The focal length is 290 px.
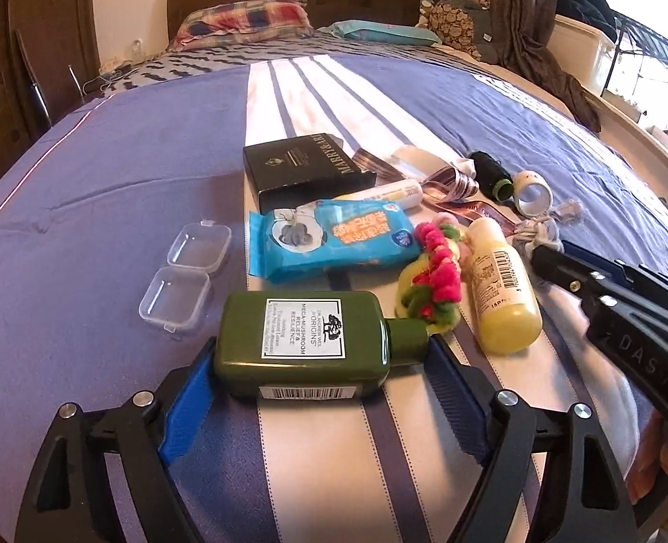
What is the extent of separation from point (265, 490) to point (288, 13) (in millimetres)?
1501

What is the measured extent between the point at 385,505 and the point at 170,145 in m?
0.350

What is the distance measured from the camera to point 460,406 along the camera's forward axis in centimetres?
7.8

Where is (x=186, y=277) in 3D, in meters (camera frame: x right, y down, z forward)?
(-0.082, 0.004, 0.149)

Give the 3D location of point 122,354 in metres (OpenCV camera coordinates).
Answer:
(-0.106, 0.043, 0.115)

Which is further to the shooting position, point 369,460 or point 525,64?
point 525,64

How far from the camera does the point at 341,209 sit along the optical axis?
0.160m

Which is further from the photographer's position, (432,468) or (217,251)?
(217,251)

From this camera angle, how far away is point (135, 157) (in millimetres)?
246

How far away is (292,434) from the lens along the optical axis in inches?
4.00

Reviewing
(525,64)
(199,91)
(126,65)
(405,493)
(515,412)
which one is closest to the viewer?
(515,412)

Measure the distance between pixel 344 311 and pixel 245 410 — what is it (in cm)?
5.8

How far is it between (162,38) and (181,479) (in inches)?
77.59

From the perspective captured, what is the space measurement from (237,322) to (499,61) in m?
1.649

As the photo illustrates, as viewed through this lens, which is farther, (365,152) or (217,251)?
(365,152)

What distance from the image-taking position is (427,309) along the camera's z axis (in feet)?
0.416

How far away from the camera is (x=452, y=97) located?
414 mm

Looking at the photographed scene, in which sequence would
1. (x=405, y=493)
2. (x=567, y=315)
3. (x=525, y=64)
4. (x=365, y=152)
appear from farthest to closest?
(x=525, y=64) > (x=365, y=152) > (x=567, y=315) > (x=405, y=493)

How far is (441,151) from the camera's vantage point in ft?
0.841

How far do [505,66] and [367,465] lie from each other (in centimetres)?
163.8

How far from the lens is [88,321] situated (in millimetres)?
124

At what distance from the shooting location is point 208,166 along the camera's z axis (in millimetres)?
227

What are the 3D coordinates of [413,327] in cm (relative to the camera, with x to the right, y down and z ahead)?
(3.2, 2.3, 11.4)
